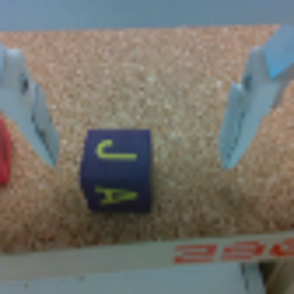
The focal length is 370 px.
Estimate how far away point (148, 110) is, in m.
0.254
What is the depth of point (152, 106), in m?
0.255
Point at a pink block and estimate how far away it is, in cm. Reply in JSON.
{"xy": [8, 152], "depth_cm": 22.1}
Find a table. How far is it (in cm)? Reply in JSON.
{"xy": [166, 71], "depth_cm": 27.7}
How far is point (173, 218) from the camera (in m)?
0.202
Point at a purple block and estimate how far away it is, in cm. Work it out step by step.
Pixel: (117, 173)
Edge pixels: (82, 171), (148, 171)
Size in pixels = 148 - 82 = 66 px
Real size ≈ 3.2 cm
Distance = focal length × real size / size in pixels = 370 × 3.2 / 66 = 17.9 cm
